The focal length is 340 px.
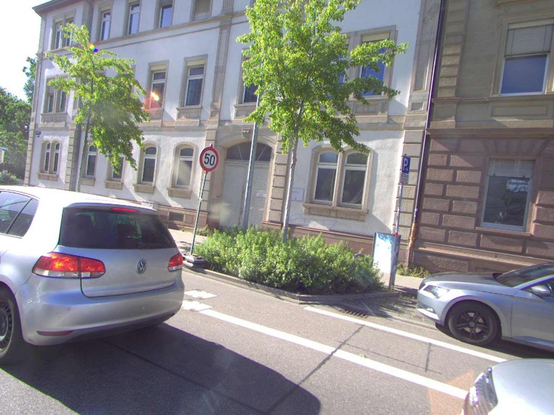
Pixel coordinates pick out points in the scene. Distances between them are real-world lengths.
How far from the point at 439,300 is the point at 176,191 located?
12518mm

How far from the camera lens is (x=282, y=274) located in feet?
23.6

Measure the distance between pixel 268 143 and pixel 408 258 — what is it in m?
6.56

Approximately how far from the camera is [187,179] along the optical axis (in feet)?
51.7

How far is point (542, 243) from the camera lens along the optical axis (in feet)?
30.6

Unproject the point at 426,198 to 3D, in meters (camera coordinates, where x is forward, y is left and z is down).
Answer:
(10.71, -4.55, -0.25)

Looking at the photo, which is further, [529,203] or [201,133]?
[201,133]

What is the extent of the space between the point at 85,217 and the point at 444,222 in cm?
1003

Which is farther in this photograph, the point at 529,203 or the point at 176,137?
the point at 176,137

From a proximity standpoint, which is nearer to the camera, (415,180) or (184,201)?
(415,180)

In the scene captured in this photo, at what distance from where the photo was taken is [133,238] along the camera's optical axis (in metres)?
3.02

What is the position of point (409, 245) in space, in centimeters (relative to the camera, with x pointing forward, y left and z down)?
(1077, -410, 114)

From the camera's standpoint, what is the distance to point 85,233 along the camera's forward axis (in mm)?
2824

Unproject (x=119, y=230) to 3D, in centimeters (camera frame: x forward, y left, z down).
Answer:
(311, 147, 21)

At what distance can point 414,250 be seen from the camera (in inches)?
424

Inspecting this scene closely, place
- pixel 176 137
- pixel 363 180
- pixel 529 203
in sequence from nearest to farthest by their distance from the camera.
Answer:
pixel 529 203 → pixel 363 180 → pixel 176 137

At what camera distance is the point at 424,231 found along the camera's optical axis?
34.9 ft

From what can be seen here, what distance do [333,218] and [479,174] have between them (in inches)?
176

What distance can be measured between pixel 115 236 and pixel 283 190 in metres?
10.1

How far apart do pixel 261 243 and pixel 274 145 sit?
21.0 ft

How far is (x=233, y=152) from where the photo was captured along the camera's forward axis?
15.2 meters

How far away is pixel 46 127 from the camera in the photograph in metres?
20.8

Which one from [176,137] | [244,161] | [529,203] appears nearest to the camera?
[529,203]
